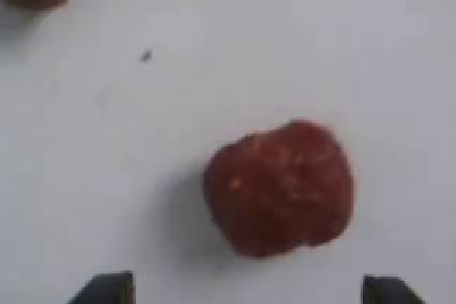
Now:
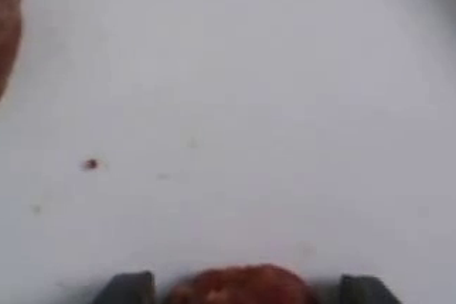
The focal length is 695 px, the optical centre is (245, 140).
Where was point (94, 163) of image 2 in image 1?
[148, 54]
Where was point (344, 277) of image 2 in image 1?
on the gripper
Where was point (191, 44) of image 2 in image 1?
out of view
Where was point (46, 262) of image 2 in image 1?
[110, 149]
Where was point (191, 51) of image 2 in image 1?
out of view
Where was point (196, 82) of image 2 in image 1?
out of view
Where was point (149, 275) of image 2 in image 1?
on the gripper
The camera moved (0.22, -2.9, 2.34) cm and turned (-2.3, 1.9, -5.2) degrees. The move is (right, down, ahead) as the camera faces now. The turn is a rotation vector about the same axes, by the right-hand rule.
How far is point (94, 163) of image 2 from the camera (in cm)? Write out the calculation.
In image 1: (148, 54)
Lens distortion: small
Corrected for the turn = (148, 54) rotated by (2.3, -1.9, 5.2) degrees = (133, 15)
Shift in y = 15 − 163 = -148 px
Pixels from centre = 15 − 140 = -125 px
Depth = (focal length × move down − pixels from centre × move ahead) ÷ shift = (695 × (-2.9) − (-125) × 2.34) ÷ (-148) = (-2015.5 − (-292.5)) ÷ (-148) = -1723 ÷ (-148) = 11.6 cm
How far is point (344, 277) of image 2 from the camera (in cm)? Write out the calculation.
In image 1: it moves with the camera, so can't triangulate
Estimated depth ≈ 11.8 cm
